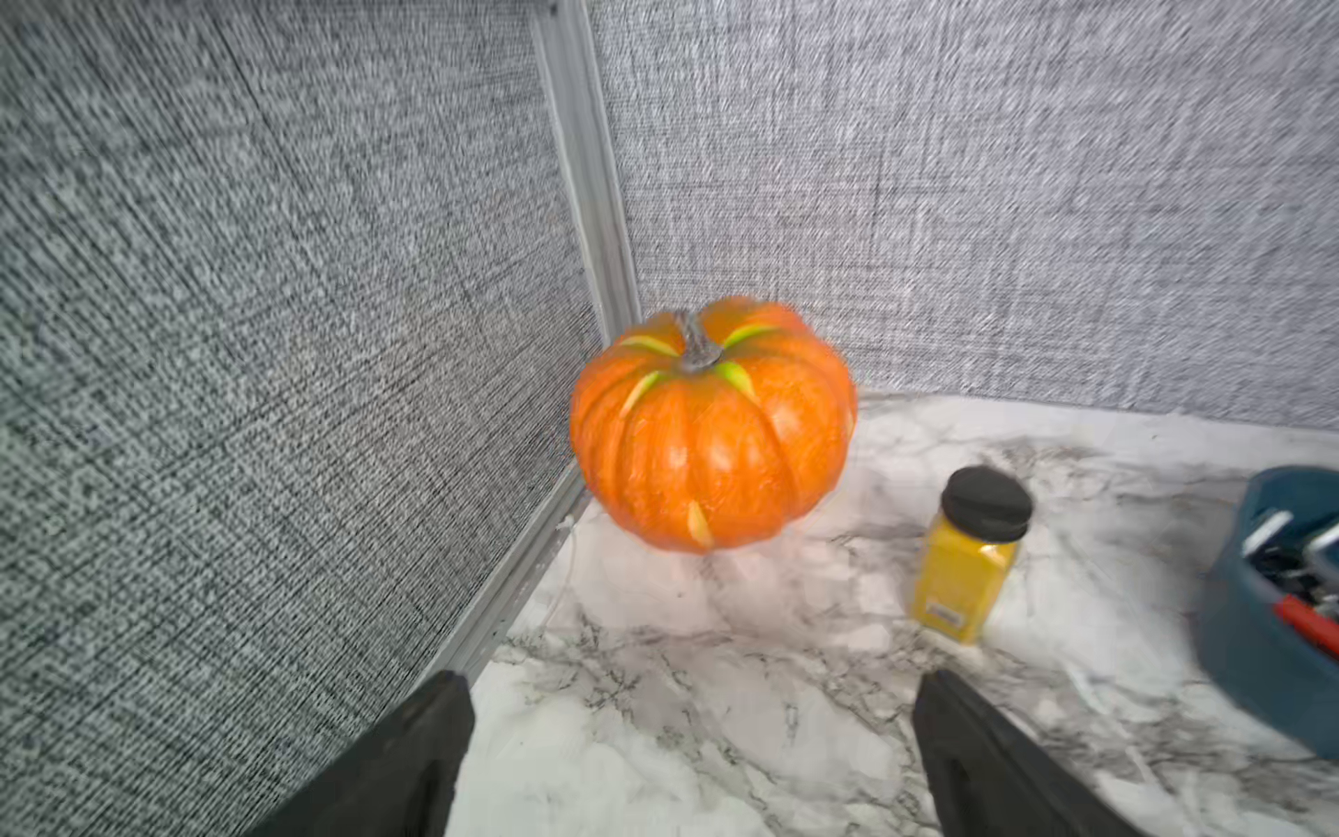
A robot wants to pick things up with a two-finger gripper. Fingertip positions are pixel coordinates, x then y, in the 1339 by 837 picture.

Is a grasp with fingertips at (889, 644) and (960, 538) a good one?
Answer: No

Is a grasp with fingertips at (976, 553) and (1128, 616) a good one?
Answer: No

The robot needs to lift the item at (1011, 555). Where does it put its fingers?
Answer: [[916, 506], [1043, 560]]

